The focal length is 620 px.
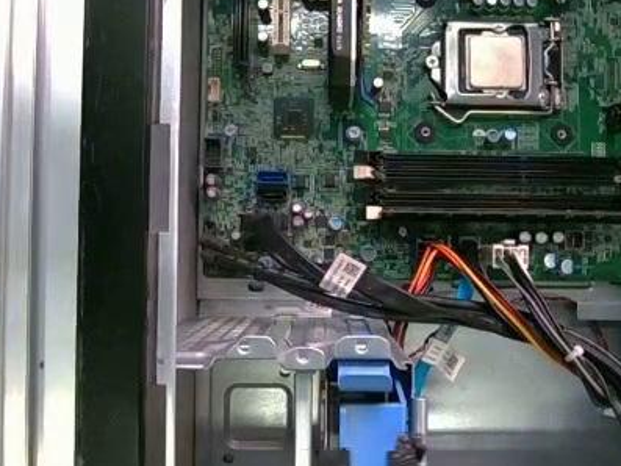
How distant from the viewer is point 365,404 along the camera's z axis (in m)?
0.19

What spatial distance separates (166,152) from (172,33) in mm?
36

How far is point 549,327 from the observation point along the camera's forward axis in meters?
0.28

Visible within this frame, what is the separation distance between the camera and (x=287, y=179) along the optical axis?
1.068 ft

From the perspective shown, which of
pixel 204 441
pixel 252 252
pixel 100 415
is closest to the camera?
pixel 100 415

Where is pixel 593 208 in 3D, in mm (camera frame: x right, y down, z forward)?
(151, -13, 323)

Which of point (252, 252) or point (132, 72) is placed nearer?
point (132, 72)

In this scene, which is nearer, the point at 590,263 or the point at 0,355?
the point at 590,263

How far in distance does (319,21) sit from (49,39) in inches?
6.11

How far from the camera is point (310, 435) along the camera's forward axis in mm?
194

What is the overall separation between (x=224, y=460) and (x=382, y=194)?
16.9 cm

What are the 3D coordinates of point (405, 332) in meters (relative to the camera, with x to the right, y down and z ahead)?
(0.045, 0.047, 0.290)

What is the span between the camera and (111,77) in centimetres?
17.7

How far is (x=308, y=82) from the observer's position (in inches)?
13.16

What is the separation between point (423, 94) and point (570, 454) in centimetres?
21.8

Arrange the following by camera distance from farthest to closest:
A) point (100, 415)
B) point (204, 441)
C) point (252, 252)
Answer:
point (204, 441) → point (252, 252) → point (100, 415)

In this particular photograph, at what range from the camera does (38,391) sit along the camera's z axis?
350 mm

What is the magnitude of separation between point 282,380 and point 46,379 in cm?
13.2

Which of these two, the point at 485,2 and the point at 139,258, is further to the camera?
the point at 485,2

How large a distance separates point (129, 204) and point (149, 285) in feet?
0.08

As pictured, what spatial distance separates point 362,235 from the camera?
330mm

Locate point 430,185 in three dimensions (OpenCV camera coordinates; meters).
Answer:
(0.064, -0.025, 0.325)

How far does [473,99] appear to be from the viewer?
32.7cm
